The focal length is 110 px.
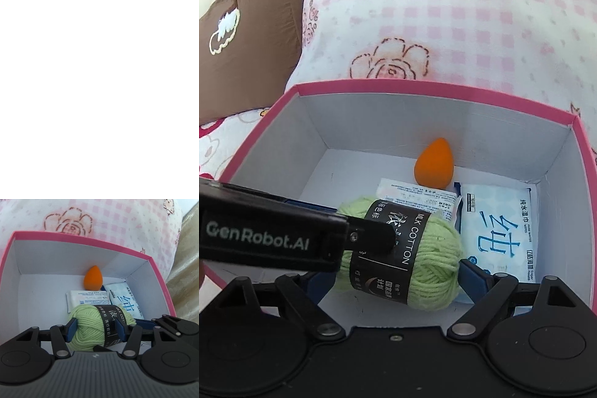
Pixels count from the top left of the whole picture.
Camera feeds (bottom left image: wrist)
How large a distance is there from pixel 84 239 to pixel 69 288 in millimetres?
108

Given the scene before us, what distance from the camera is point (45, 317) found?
18.8cm

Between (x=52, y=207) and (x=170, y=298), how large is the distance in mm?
291

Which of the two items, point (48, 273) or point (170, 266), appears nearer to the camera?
point (48, 273)

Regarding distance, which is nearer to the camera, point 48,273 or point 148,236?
point 48,273

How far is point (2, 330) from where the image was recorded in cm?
8.2

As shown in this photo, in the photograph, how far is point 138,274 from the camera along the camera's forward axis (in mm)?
284

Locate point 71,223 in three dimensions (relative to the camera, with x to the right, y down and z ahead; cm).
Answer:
(-5.0, -13.7, 17.0)

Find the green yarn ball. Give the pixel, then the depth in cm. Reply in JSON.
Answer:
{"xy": [89, 329], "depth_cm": 14.3}

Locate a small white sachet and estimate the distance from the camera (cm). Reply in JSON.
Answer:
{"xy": [85, 299], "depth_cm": 21.4}

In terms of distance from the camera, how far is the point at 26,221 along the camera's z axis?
13.2 centimetres

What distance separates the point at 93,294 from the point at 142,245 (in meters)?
0.19

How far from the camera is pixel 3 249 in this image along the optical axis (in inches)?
5.18

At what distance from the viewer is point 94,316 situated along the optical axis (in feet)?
0.48

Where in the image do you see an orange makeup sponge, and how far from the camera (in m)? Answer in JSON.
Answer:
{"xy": [92, 279], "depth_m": 0.227}

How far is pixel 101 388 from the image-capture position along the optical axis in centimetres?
3.8

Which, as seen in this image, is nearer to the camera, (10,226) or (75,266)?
(10,226)

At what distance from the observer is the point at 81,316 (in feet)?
0.47

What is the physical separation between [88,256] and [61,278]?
0.08 metres

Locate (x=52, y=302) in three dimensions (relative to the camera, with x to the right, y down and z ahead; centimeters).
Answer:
(-8.8, 0.9, 20.4)
